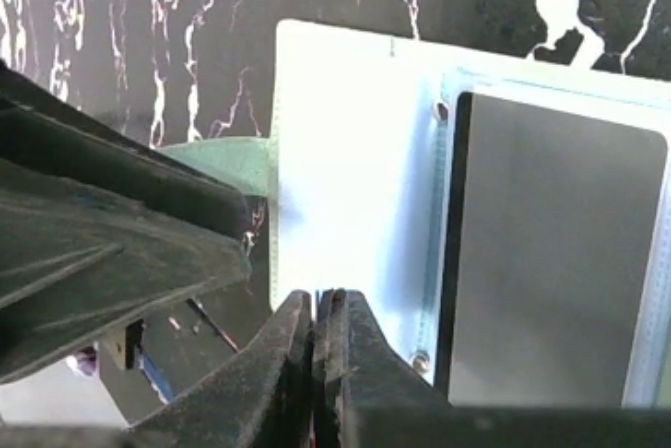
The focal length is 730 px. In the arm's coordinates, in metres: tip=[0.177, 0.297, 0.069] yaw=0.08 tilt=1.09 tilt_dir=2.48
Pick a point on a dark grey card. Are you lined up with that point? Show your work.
Dark grey card: at (552, 251)
Going straight down, the gripper lands at: (478, 264)
Error right in the picture ≈ 0.023 m
Error up in the picture ≈ 0.008 m
Picture right, in the arm's axes = (cos(yaw), sin(yaw)) = (cos(0.08), sin(0.08)) = (0.997, 0.080)
Picture up, in the arm's axes = (-sin(yaw), cos(yaw)) = (-0.080, 0.997)
Move = error right × picture right + error up × picture up = 0.023 × (0.997, 0.080) + 0.008 × (-0.080, 0.997) = (0.022, 0.010) m
Goal = tip + move = (0.177, 0.297) + (0.022, 0.010) = (0.199, 0.307) m
Length of the move = √(0.022² + 0.010²) = 0.024 m
Lined up (within 0.02 m)? 0.024 ≥ 0.02, so no
